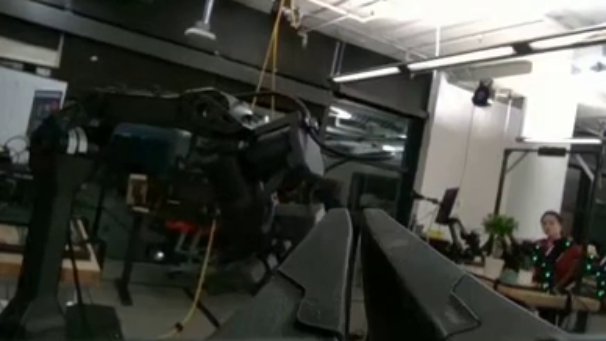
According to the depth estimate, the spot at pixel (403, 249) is 0.3 feet from the camera.
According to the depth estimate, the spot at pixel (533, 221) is 13.9 feet from the camera.
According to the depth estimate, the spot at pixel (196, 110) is 2.0 feet from the camera.
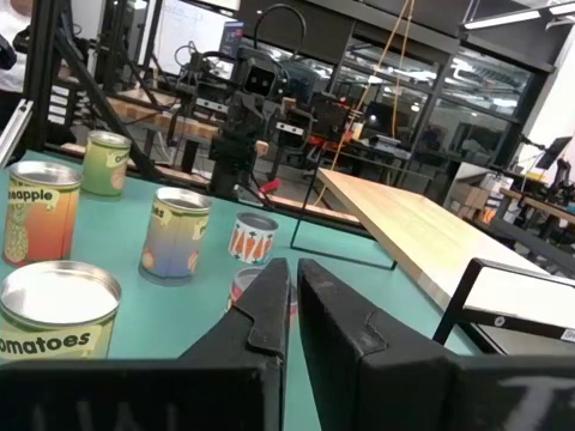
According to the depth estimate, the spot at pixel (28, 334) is 0.6 feet from the camera.
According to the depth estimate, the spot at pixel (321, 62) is 13.4 feet from the camera.
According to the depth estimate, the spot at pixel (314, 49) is 13.3 feet from the camera.
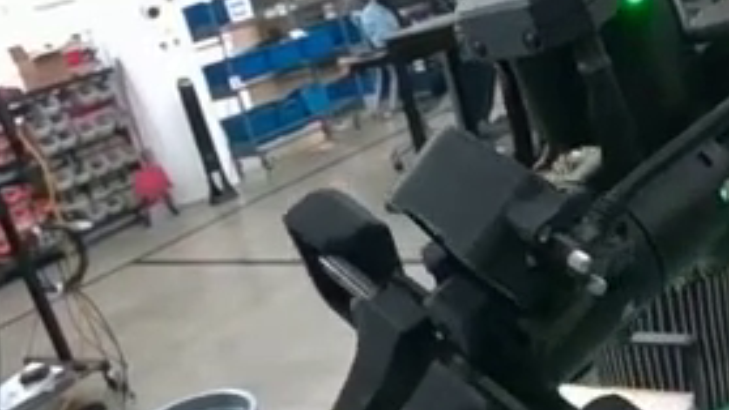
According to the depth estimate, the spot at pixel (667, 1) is 1.0 feet from the camera.
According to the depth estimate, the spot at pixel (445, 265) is 1.0 feet from the camera.
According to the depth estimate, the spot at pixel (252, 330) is 12.0 feet from the camera.
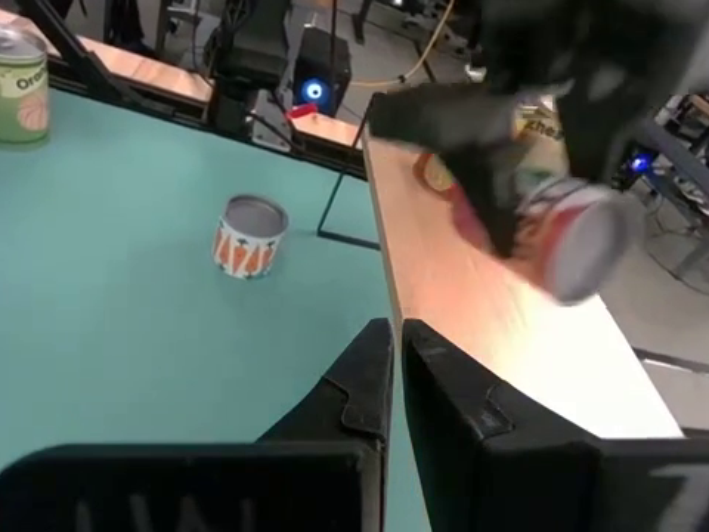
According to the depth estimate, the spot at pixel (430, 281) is 1.1 feet from the camera.
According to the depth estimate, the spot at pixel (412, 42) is 13.3 feet from the camera.
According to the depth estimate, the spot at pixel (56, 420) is 1.0 feet from the camera.
